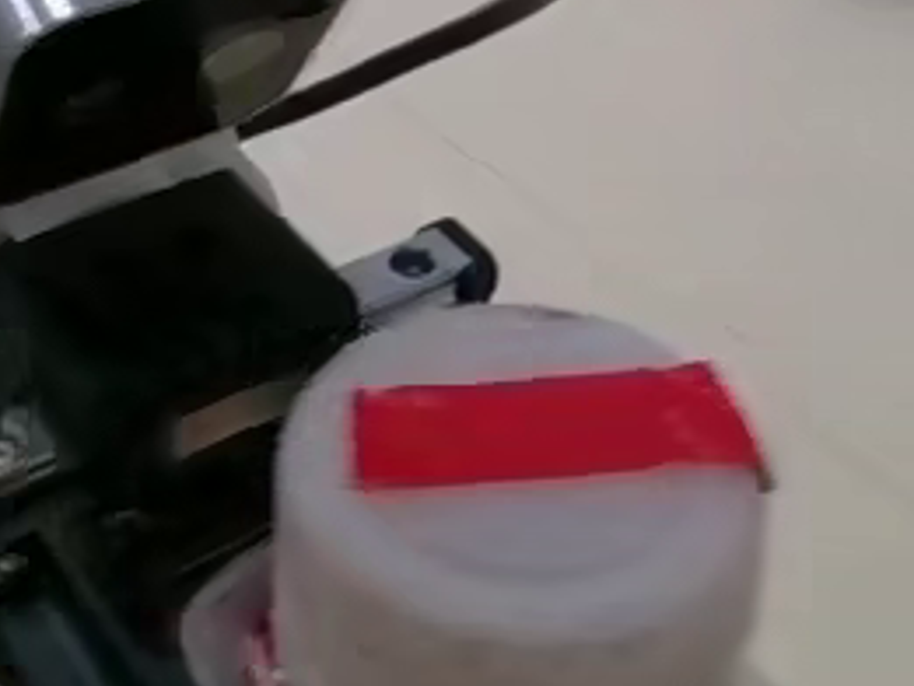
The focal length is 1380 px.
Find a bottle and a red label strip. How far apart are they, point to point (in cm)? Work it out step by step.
Bottle: at (485, 635), depth ≈ 9.8 cm
Red label strip: at (625, 418), depth ≈ 10.9 cm
Offset across the image ≈ 1.8 cm
Depth offset = 10.9 − 9.8 = 1.1 cm
Distance = √(offset across the image² + depth offset²) = √(1.8² + 1.1²) = 2.1 cm
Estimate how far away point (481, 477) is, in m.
0.106
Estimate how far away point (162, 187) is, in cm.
17.5
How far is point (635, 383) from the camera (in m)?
0.111
